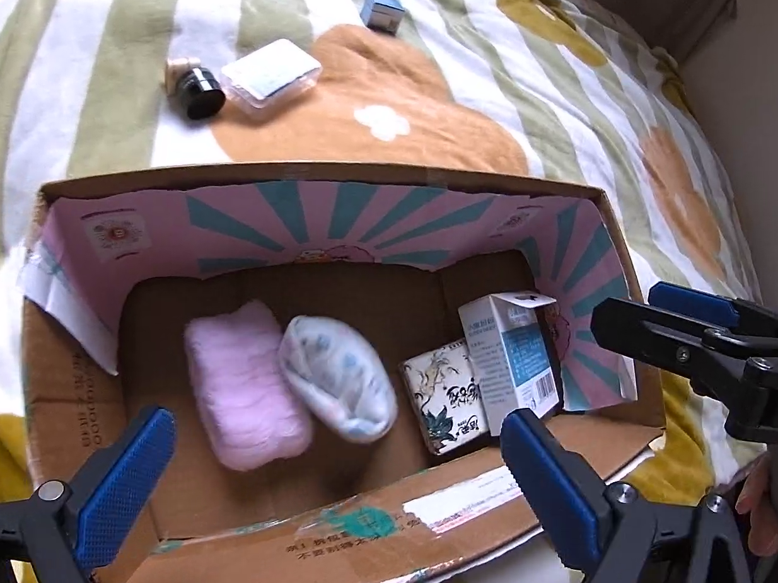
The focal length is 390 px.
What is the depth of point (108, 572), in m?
0.110
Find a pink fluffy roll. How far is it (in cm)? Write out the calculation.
Position in the image: (252, 418)
Opposite edges: (222, 314), (269, 461)
Size in pixels = sqrt((269 - 222)^2 + (461 - 314)^2) = 154 px
Actual size ≈ 7.7 cm
Distance from the camera = focal length * actual size / size in pixels = 390 * 7.7 / 154 = 19.5 cm
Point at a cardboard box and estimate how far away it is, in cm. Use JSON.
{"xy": [378, 250], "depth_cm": 23.3}
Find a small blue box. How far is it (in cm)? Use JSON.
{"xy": [382, 11], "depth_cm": 33.4}
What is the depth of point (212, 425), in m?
0.178
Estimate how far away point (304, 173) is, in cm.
15.6
